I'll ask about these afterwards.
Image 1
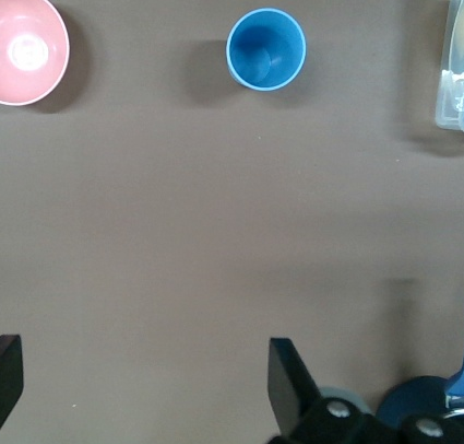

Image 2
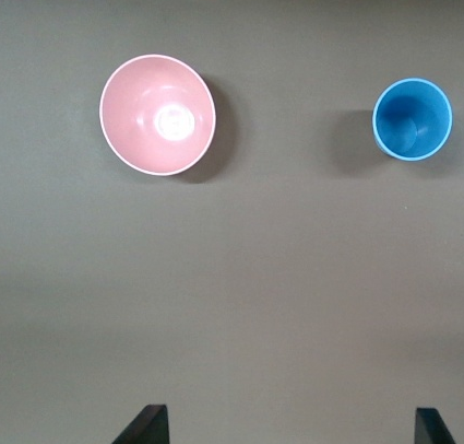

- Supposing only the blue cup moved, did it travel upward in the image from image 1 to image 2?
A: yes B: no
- B
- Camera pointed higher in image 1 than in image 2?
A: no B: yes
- A
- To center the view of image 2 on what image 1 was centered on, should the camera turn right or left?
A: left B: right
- B
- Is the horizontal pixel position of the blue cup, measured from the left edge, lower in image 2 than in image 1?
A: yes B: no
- B
